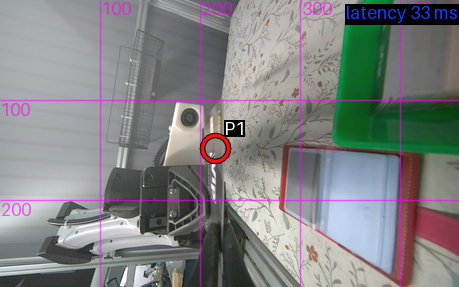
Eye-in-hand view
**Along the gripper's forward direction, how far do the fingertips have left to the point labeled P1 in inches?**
1.0

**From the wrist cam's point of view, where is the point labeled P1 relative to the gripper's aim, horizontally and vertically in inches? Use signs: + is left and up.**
[0.1, 1.5]

